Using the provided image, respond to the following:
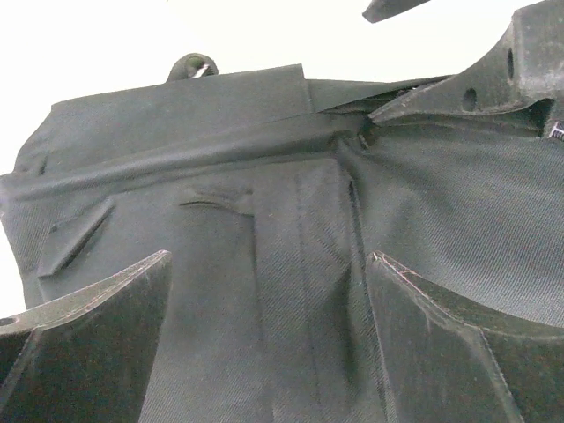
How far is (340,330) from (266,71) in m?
0.152

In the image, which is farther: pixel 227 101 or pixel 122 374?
pixel 227 101

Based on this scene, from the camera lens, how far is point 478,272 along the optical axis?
0.515 feet

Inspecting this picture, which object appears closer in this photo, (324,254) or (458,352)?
(458,352)

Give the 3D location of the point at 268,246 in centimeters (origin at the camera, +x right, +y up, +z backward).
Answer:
(-0.7, -1.4, -16.0)

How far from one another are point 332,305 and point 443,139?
100 millimetres

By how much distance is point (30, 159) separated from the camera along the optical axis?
21.1cm

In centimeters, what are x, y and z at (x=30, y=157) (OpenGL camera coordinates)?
(-15.7, 3.6, -21.1)

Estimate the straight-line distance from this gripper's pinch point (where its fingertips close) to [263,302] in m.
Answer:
0.022

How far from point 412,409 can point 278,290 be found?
74 millimetres

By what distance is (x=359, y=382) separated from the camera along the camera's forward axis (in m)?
0.153

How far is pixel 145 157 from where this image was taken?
0.631ft

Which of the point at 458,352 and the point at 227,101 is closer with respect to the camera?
the point at 458,352

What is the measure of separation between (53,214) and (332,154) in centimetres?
16.7

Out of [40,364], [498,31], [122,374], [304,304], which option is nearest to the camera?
[40,364]

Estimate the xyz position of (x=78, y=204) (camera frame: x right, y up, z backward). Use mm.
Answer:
(-120, 6, -199)

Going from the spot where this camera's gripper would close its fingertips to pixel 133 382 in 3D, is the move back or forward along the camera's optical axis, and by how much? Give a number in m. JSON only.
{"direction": "back", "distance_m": 0.039}

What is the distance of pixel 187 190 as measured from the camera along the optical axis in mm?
178

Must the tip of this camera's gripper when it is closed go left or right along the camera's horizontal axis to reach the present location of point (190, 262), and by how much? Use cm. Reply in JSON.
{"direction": "left", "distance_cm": 4.0}

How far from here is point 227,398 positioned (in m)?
0.160

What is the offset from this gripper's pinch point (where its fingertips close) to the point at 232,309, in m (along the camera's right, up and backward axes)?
(-0.019, -0.026, -0.016)

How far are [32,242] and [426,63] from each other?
29.6cm

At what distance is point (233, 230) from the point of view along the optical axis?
170mm

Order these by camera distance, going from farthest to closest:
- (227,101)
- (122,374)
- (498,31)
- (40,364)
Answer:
(498,31), (227,101), (122,374), (40,364)

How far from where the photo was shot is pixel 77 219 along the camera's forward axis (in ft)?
0.649

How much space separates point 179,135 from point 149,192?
0.117ft

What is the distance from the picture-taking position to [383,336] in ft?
0.413
